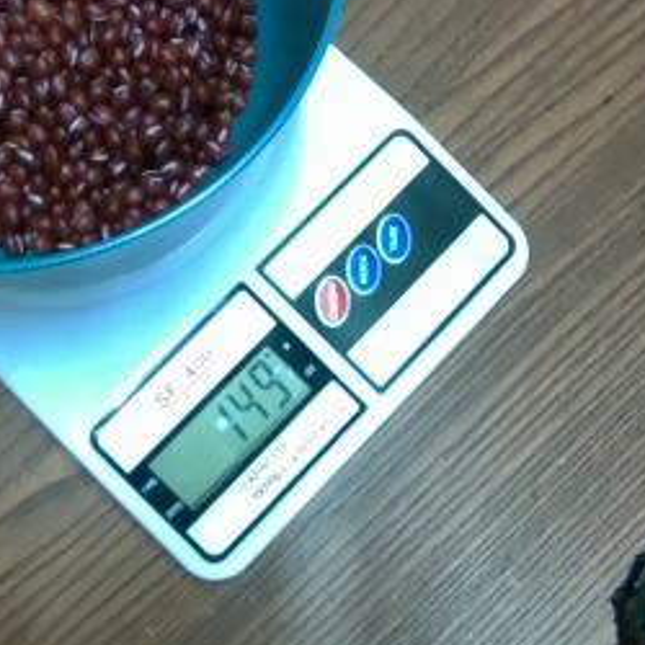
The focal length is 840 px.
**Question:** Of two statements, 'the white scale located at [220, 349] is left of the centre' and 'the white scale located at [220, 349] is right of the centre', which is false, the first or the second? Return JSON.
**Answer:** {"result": "the second"}

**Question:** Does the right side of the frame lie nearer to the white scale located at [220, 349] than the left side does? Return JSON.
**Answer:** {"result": "no"}

